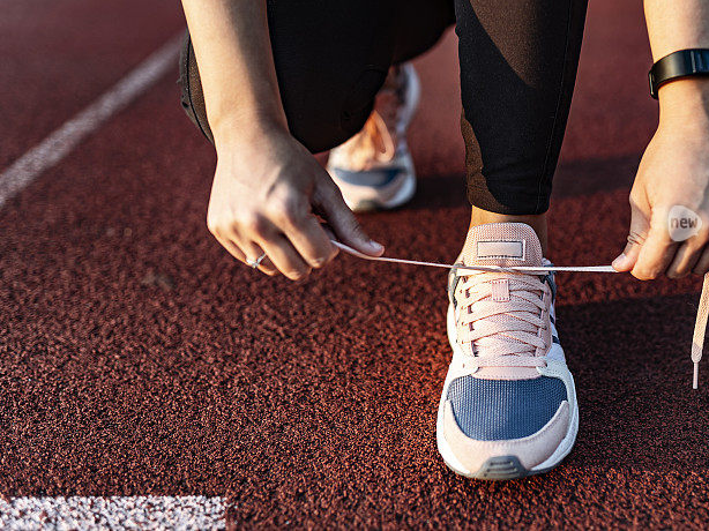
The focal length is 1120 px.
Input: Does the pink sneaker at (504, 364) measure less than 6.7 cm from side to side?
Output: no
Input: distance camera the pink sneaker at (504, 364)
(Unit: centimeters) Reply in plain English.
Output: It's roughly 83.3 cm from the lens.
